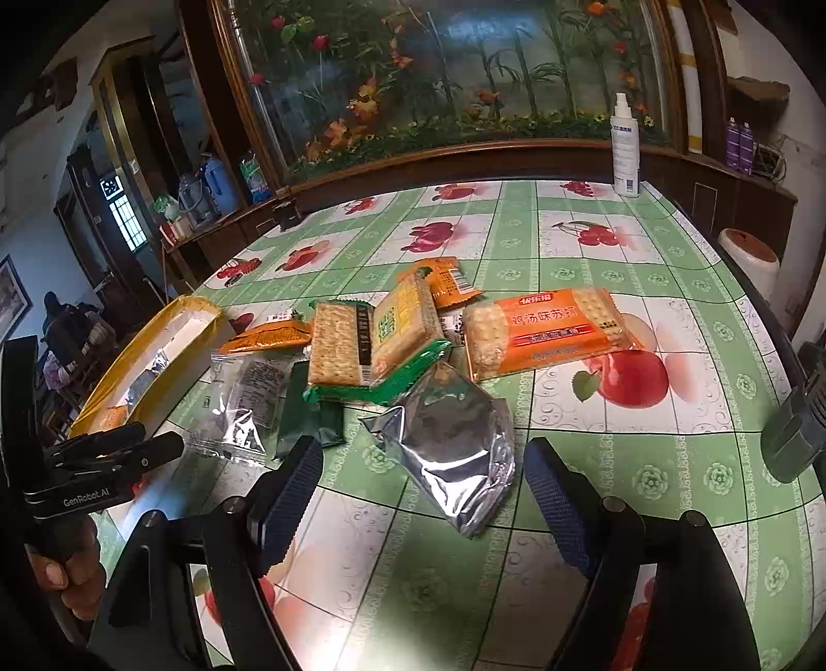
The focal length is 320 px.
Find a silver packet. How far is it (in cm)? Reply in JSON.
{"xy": [451, 434], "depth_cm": 15.3}
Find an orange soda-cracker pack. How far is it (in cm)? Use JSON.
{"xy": [543, 329], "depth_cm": 19.1}
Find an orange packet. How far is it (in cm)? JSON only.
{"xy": [448, 285], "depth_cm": 26.1}
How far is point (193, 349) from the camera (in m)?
0.272
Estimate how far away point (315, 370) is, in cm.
19.0
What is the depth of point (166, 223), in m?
1.430
